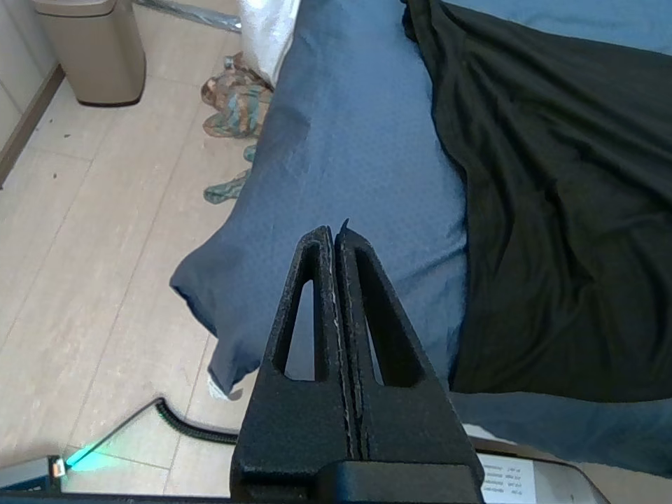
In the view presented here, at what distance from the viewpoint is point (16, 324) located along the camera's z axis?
2.968 ft

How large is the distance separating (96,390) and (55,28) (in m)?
0.825

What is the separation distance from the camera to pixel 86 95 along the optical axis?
114.4 cm

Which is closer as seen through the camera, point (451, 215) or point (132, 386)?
point (451, 215)

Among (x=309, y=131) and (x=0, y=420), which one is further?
(x=0, y=420)

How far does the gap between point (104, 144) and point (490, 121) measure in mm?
1018

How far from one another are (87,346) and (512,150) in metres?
0.883

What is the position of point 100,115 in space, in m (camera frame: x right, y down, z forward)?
(-0.620, -0.361, 1.144)

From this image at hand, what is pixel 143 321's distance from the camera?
0.966 meters

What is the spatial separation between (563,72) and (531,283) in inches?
10.55

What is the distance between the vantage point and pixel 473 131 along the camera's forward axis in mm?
491

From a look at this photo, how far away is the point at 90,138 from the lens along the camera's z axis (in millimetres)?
1140

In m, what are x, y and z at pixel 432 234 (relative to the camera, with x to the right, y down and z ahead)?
(0.089, -0.017, 0.436)

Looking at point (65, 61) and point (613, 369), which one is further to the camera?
point (65, 61)

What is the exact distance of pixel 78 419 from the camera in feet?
2.776

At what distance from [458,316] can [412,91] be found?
0.244 meters

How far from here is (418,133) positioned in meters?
0.477

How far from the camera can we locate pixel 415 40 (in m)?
0.530

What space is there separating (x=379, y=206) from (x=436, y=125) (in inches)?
4.56

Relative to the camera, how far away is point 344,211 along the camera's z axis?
0.433m

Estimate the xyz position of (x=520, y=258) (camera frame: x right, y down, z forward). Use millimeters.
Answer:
(173, 6, 447)
